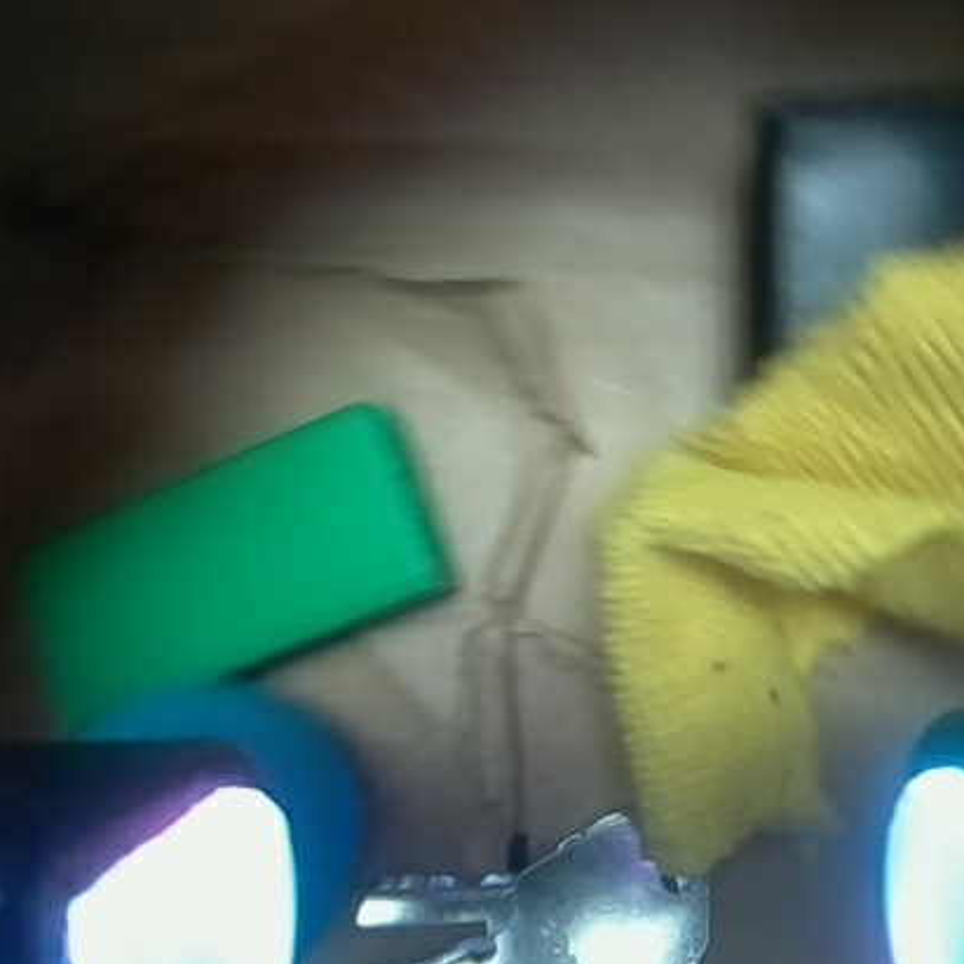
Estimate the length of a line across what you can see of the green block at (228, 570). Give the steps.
Physical size ~ 3.0 cm
Opposite edges: (192, 477), (262, 659)
Size in the image = sqrt((262 - 192)**2 + (659 - 477)**2) = 195 px
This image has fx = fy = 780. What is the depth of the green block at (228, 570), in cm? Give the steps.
Depth = focal length * physical size / size in the image = 780 * 3.0 / 195 = 12.0 cm
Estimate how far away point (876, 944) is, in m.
0.113
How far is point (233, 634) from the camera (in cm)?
11.4
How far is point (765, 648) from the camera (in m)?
0.108
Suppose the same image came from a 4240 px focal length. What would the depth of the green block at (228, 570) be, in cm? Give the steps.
Depth = focal length * physical size / size in the image = 4240 * 3.0 / 195 = 65.2 cm
